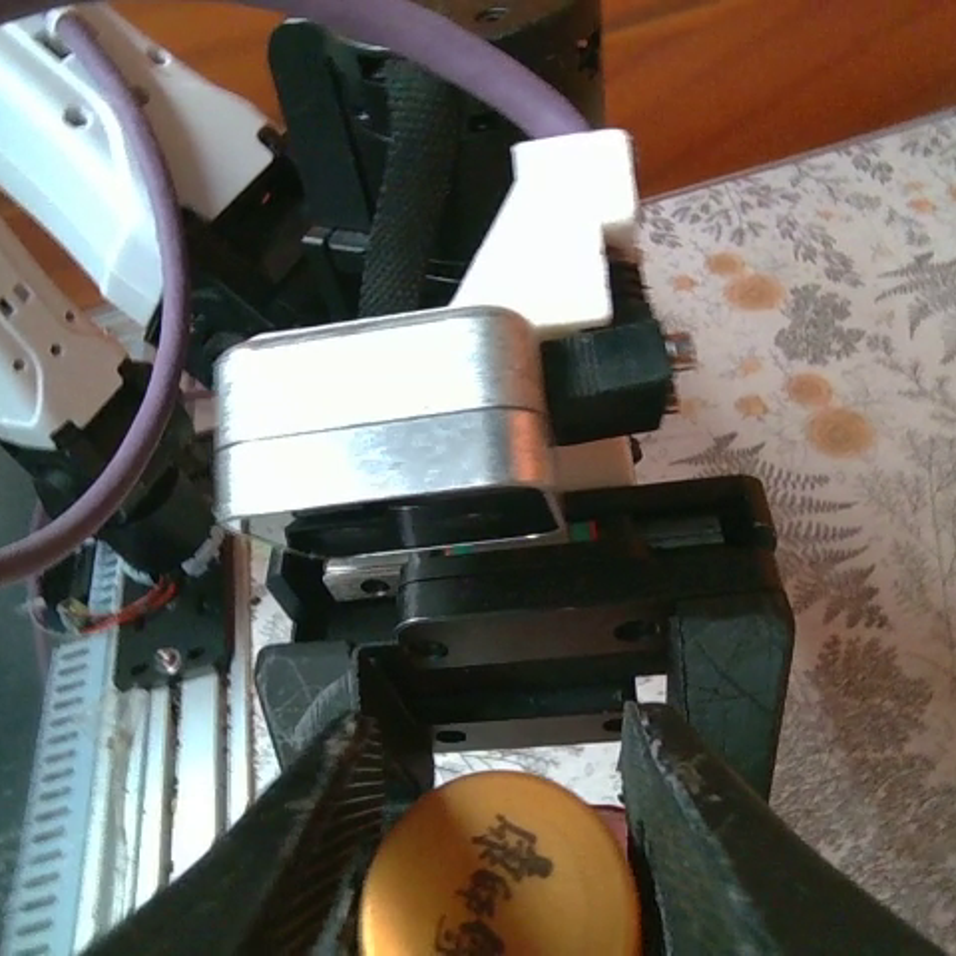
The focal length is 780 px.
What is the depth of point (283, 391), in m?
0.093
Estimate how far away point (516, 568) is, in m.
0.140
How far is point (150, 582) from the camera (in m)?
0.489
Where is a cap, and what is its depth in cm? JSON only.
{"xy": [492, 887], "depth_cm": 7.8}
